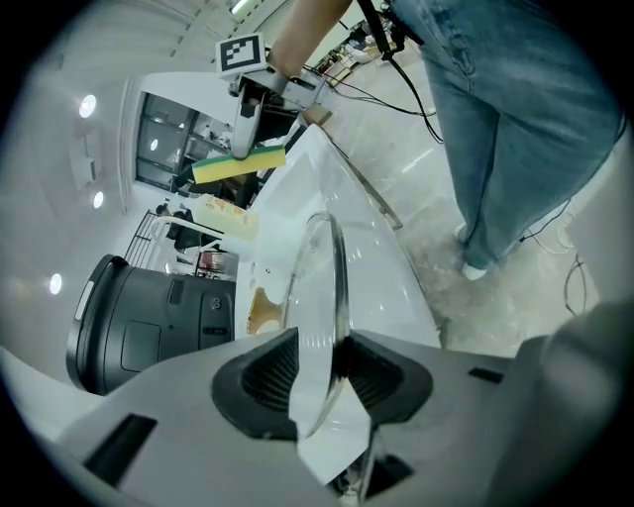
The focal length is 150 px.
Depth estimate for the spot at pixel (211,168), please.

approximately 17.2 cm

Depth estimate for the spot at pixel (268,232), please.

approximately 50.8 cm

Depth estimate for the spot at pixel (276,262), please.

approximately 47.2 cm

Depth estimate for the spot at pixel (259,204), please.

approximately 56.7 cm

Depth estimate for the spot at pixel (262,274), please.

approximately 43.3 cm

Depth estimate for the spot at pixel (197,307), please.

approximately 44.8 cm

